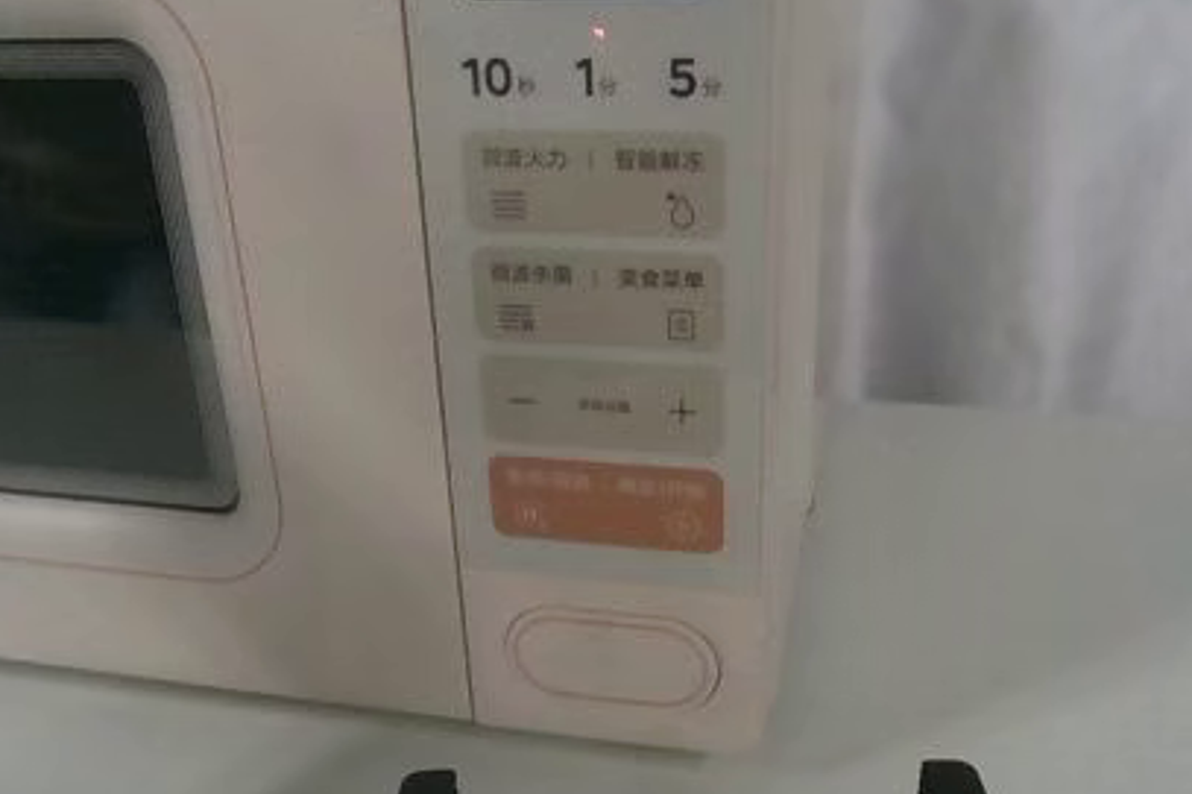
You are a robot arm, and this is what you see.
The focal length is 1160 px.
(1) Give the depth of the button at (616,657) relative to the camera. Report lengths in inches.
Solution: 12.0 inches
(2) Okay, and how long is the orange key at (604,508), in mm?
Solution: 59 millimeters
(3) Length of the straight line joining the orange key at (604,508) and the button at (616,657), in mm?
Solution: 45 millimeters
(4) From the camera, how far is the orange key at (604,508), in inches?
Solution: 11.3 inches
